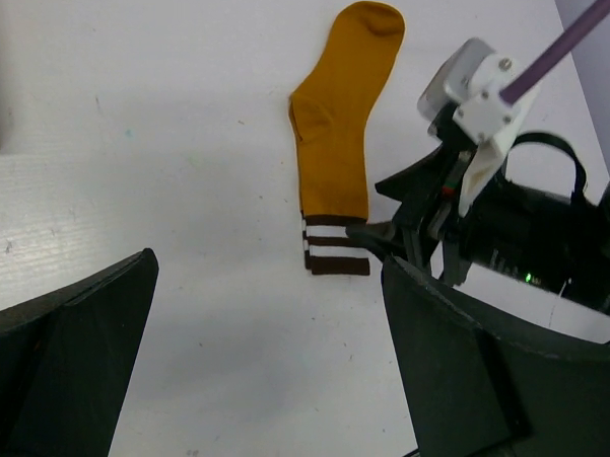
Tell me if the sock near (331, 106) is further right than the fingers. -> Yes.
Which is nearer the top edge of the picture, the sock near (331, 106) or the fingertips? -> The sock near (331, 106).
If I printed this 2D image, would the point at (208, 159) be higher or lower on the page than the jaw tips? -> Higher.
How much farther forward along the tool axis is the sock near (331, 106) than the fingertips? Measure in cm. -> About 27.9 cm.
